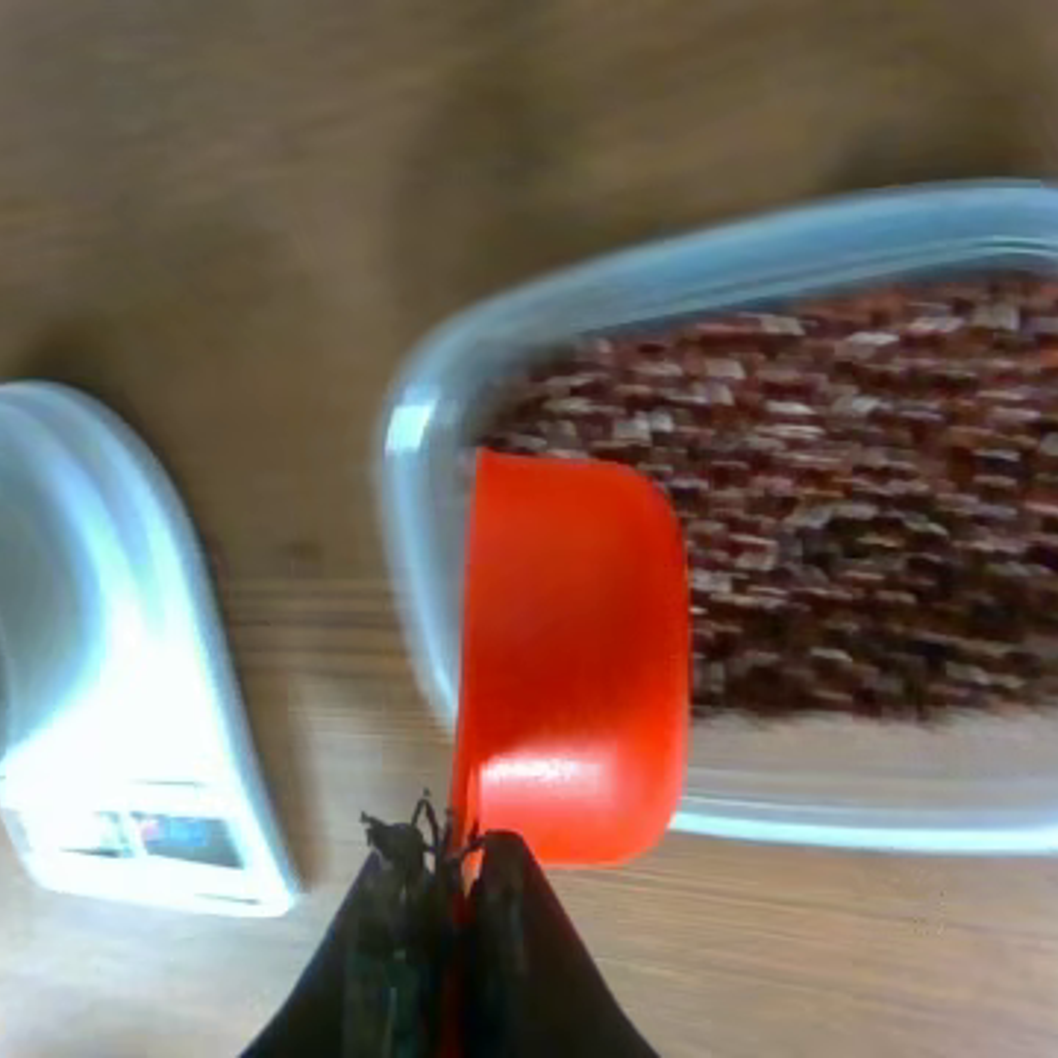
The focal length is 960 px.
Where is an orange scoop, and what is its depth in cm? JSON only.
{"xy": [577, 603], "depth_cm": 10.7}
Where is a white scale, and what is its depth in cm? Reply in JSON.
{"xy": [127, 789], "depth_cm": 38.7}
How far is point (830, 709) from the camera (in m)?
0.210
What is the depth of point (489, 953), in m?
0.069
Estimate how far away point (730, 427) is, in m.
0.203
